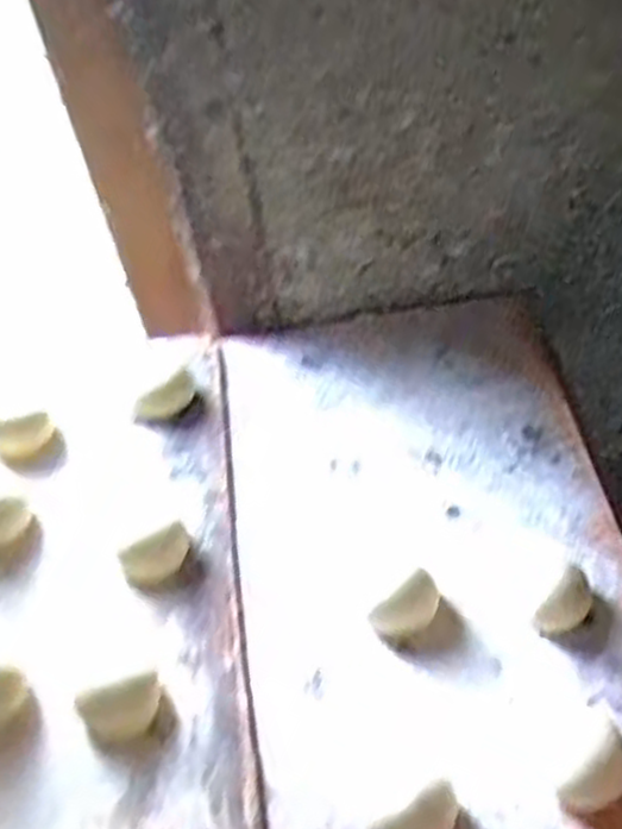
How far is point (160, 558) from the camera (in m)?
0.513
